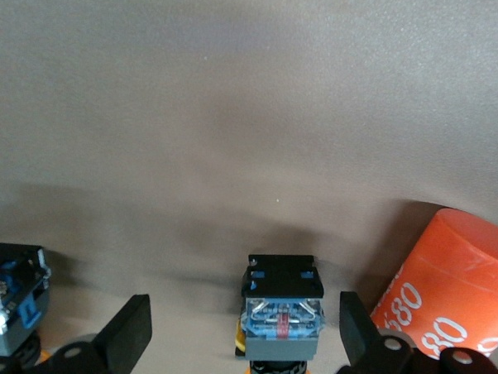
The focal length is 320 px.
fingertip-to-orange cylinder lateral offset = right by 84 mm
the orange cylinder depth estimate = 122 mm
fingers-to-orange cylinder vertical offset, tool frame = up by 22 mm
